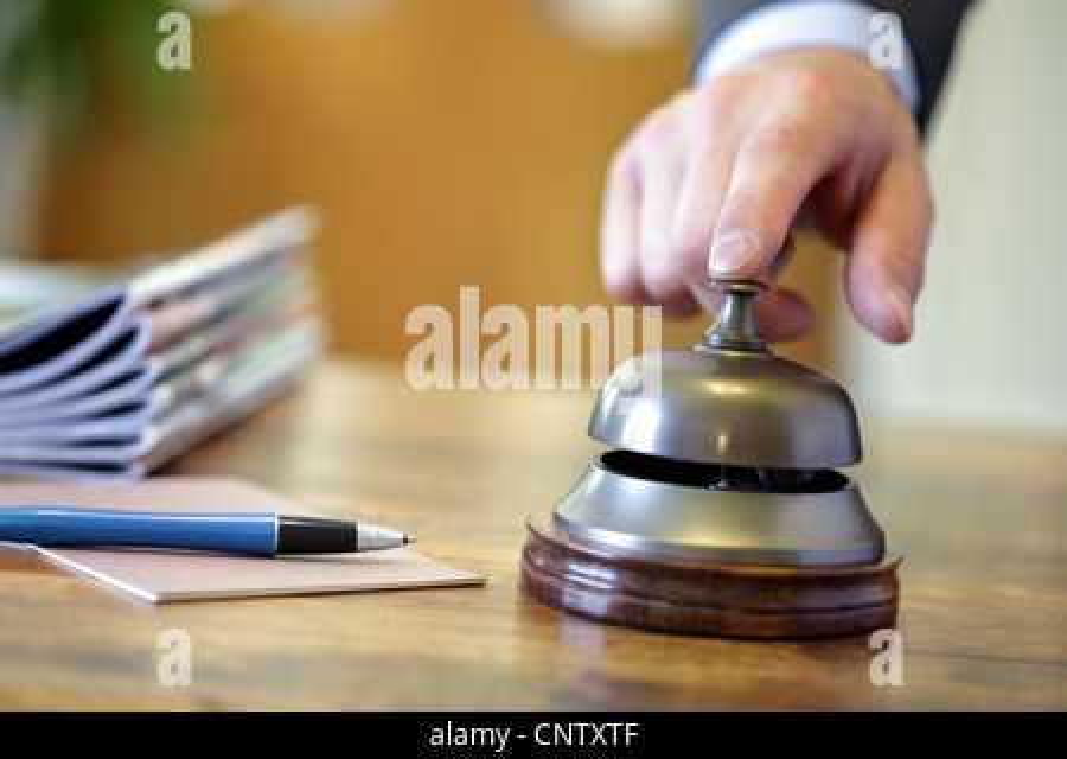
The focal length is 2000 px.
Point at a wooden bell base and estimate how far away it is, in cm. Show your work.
Location: (705, 589)
Endpoints: (520, 570), (895, 608)
Apparent size = sqrt((895 - 520)^2 + (608 - 570)^2) = 377 px
True size: about 9.9 cm
Distance from the camera = focal length * true size / apparent size = 2000 * 9.9 / 377 = 52.5 cm
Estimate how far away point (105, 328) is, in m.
0.71
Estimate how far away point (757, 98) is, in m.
0.70
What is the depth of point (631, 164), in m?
0.77
